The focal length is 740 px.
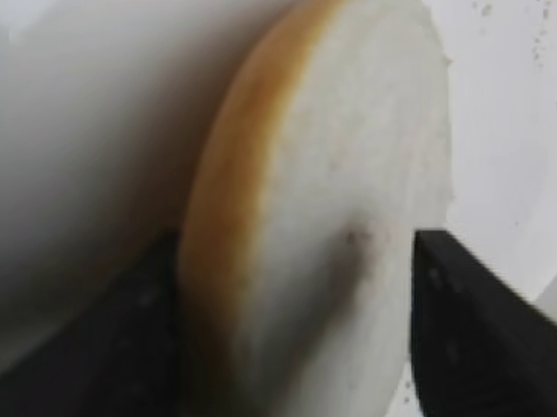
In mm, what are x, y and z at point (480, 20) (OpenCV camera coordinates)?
(50, -46, 179)

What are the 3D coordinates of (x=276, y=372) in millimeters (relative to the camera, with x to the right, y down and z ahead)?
(0, 24, 114)

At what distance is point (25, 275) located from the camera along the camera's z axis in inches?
4.84

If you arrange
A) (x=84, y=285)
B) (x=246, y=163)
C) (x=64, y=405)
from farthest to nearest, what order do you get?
(x=84, y=285) → (x=246, y=163) → (x=64, y=405)

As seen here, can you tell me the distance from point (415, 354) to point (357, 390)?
0.99 inches

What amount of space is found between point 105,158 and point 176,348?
3.6 cm

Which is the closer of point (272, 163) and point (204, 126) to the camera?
point (272, 163)

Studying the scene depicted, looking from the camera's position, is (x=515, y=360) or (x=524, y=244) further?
(x=524, y=244)

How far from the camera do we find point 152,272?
10.3 cm

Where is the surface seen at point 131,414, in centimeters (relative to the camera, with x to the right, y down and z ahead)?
(-1.6, 2.2, 8.4)

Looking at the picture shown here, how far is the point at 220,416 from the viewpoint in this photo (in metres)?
0.110

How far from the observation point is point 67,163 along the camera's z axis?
12.0 cm

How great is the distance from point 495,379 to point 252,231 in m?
0.038

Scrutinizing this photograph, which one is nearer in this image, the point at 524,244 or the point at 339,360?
the point at 339,360

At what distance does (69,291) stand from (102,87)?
0.036 m

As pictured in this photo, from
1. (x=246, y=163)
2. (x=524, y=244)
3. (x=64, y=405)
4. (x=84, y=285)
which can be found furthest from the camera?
(x=524, y=244)

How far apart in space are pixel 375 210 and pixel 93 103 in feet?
0.175

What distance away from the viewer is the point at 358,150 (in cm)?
12.6

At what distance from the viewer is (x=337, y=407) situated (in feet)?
0.443

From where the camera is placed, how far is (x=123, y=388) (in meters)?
0.082

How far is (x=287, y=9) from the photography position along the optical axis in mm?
137

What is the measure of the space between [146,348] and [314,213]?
0.119ft

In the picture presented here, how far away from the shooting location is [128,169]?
0.419 ft
